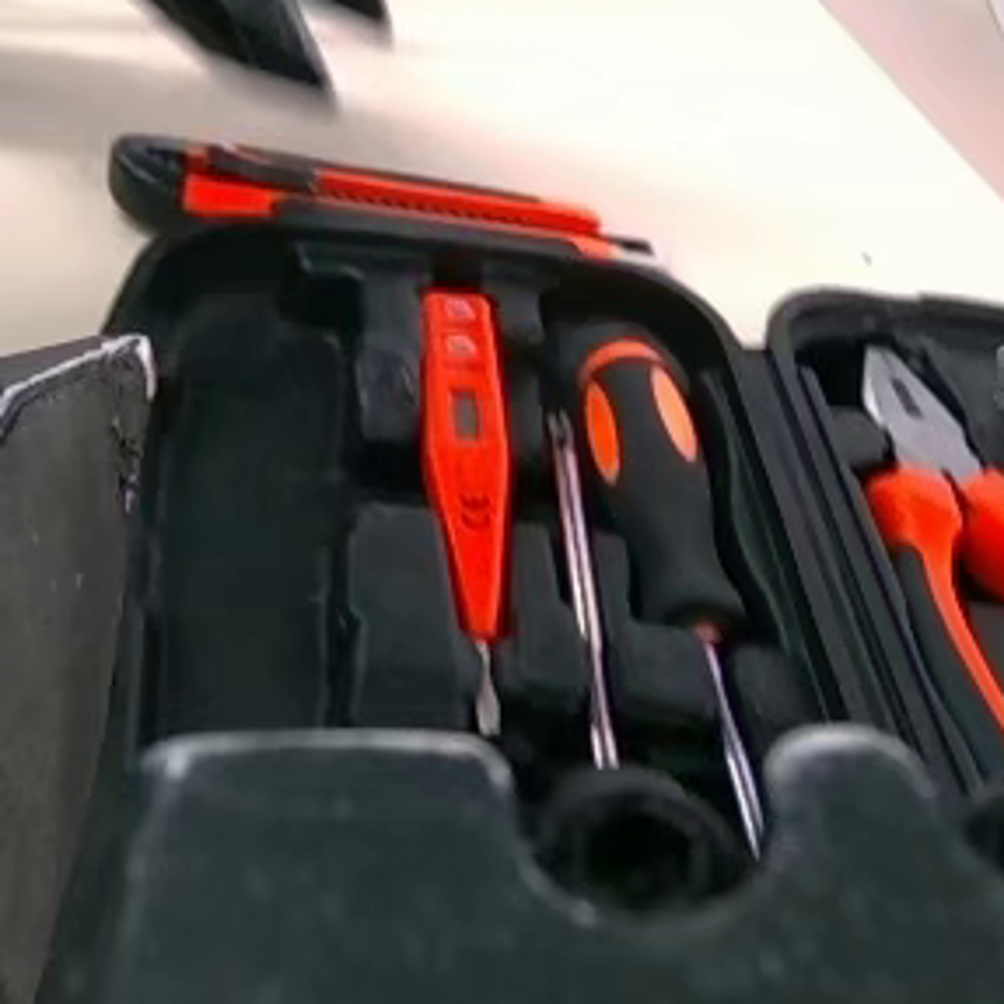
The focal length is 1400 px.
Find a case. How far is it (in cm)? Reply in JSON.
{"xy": [64, 813], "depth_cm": 7.8}
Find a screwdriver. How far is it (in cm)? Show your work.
Location: (638, 428)
Edge pixels: (641, 596), (726, 574)
Apparent span = √((726 − 641)² + (596 − 574)²) = 88 px
Physical span ≈ 1.8 cm
Distance from the camera = focal length × physical span / apparent span = 1400 × 1.8 / 88 = 28.6 cm
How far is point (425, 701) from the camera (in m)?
0.230
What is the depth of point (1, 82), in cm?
41.0
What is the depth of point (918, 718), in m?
0.240
